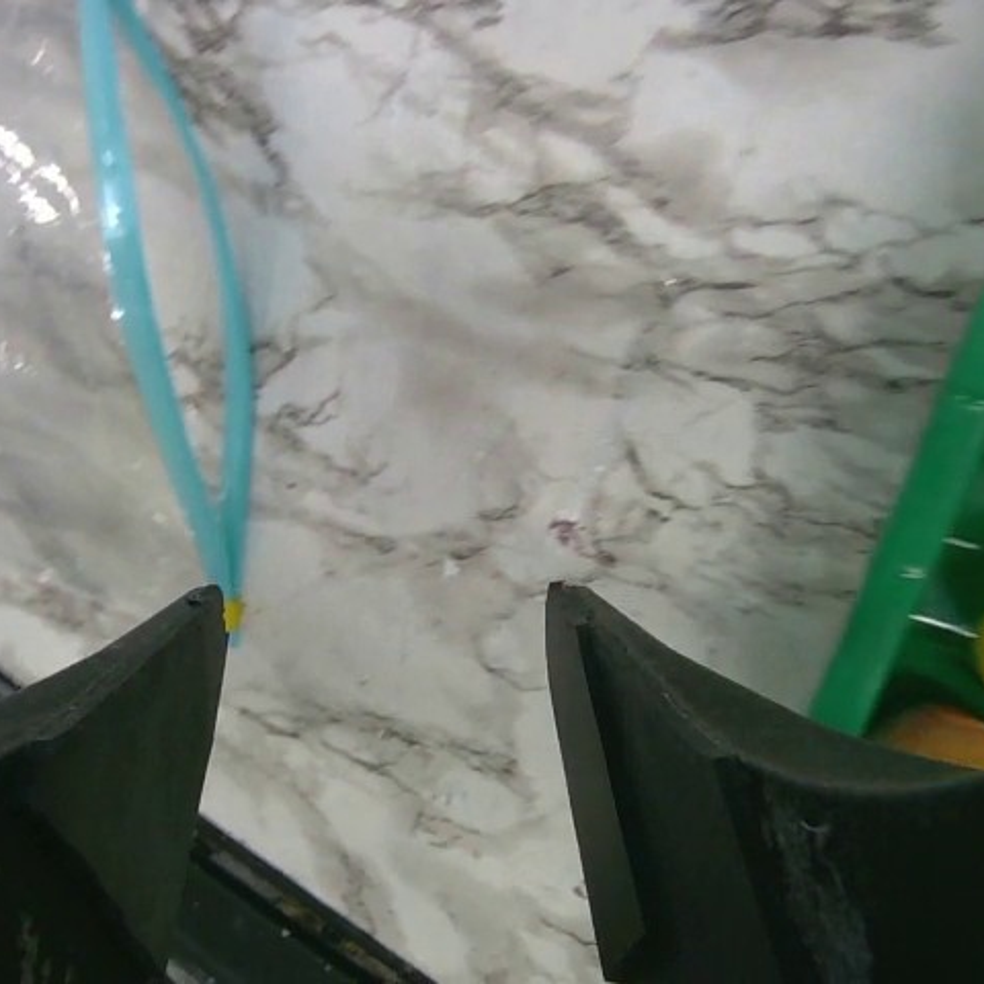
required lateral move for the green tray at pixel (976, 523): Right
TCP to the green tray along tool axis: 56 millimetres
